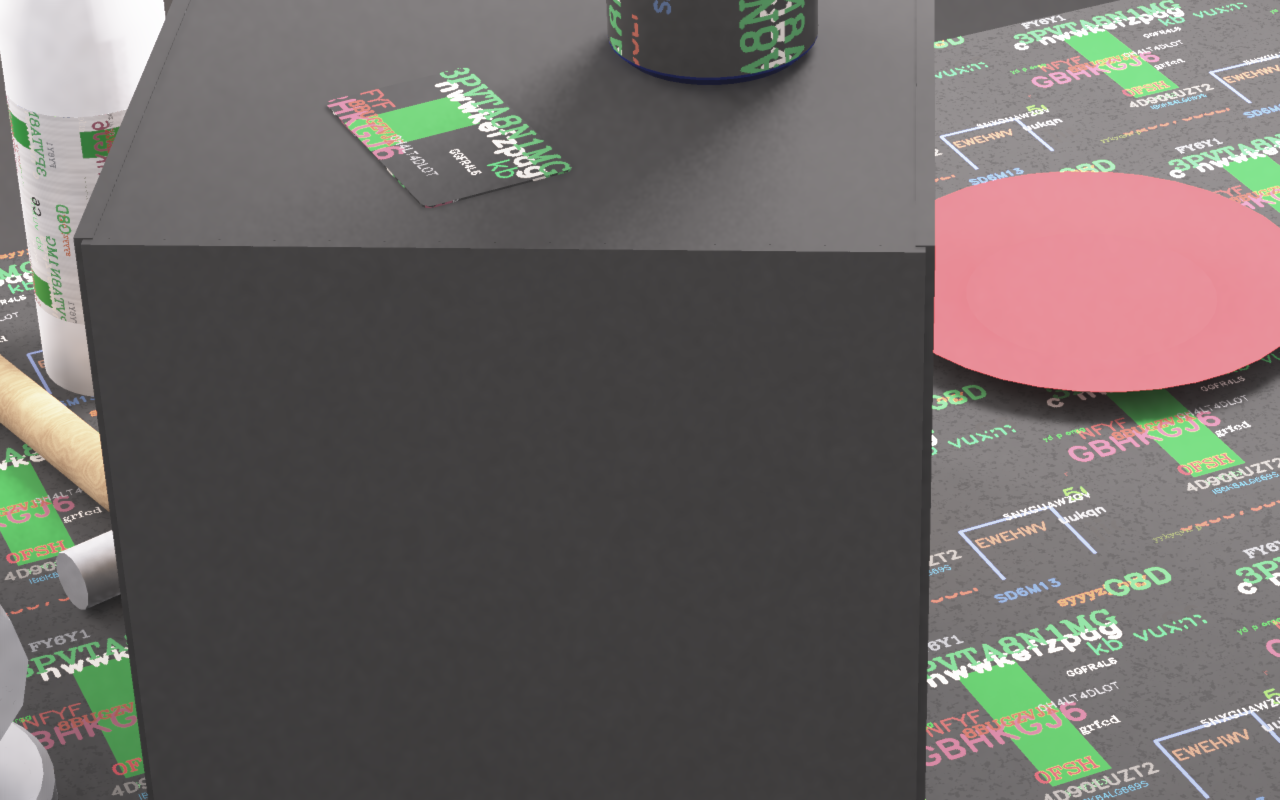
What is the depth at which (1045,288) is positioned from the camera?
1.702 m

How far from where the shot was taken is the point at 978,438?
62.86 inches

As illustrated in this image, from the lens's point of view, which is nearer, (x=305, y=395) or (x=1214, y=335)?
(x=305, y=395)

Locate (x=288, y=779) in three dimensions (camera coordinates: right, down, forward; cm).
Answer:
(-12.4, 13.4, 122.3)

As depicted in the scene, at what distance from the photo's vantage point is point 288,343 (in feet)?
3.695

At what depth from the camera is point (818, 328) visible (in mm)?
1109

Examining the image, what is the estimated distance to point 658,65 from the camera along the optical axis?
1191mm

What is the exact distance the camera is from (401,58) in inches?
47.95

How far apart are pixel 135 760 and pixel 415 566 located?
0.288 m

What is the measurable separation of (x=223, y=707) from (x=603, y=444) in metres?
0.176

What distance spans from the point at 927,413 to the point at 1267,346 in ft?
1.779

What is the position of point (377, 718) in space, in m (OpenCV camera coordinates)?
(-0.091, 0.111, 1.206)

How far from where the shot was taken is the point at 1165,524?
153.3cm

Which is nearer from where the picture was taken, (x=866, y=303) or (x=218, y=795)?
(x=866, y=303)

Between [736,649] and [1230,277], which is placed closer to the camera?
[736,649]

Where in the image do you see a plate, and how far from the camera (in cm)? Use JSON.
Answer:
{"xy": [1103, 281], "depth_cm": 170.6}

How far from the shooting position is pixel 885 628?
1.170 m

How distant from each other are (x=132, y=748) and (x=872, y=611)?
0.387 metres
